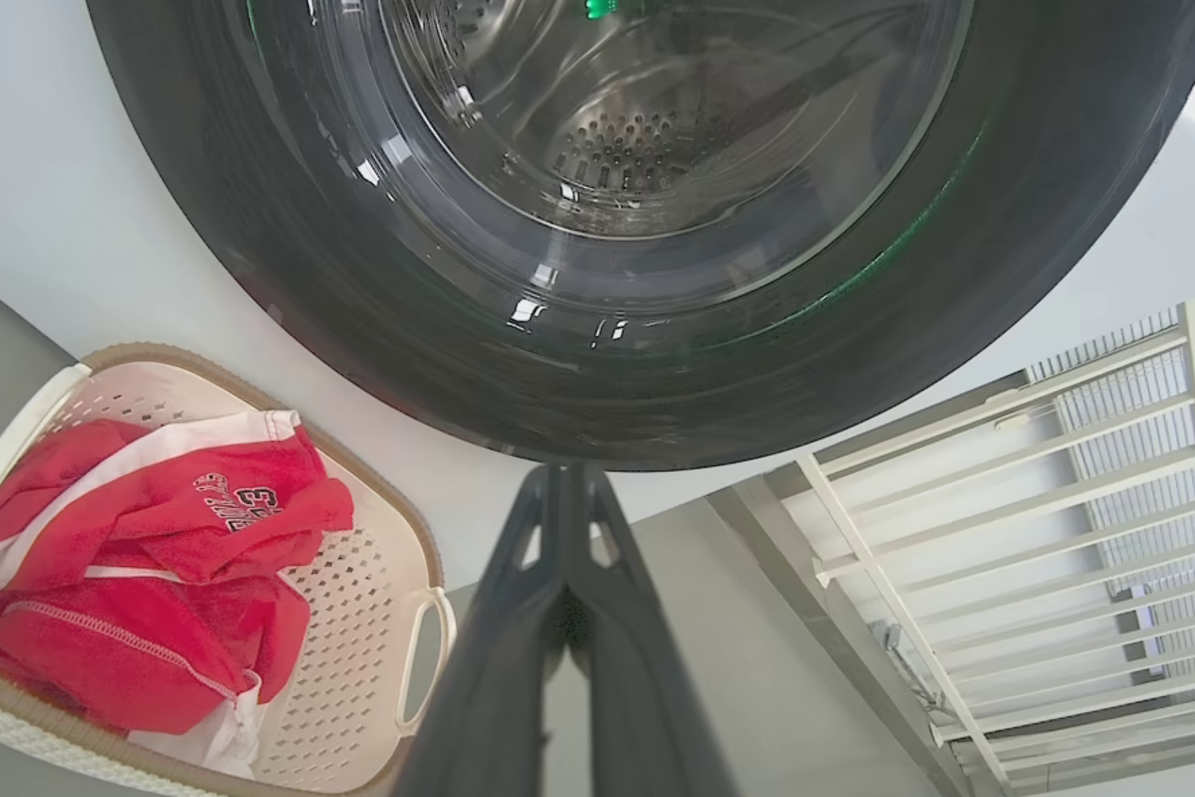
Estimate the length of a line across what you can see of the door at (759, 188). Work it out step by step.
True size: about 45.5 cm
Endpoints: (170, 188), (1133, 188)
Apparent size = 1133 - 170 = 963 px
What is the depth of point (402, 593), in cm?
50.0
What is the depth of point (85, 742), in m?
0.292
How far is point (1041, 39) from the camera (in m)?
0.264
